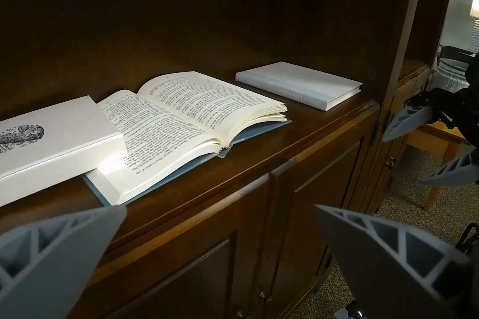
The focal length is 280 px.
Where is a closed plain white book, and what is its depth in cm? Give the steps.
Position in the image: (299, 83)
Edge pixels: (246, 70), (348, 98)
Size in the image = √((348 − 246)² + (98 − 70)²) = 106 px
True size ≈ 24.9 cm
Depth = focal length × true size ÷ size in the image = 280 × 24.9 ÷ 106 = 65.8 cm
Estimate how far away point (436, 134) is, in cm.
123.7
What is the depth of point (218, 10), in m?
0.60
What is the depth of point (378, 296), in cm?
7.2
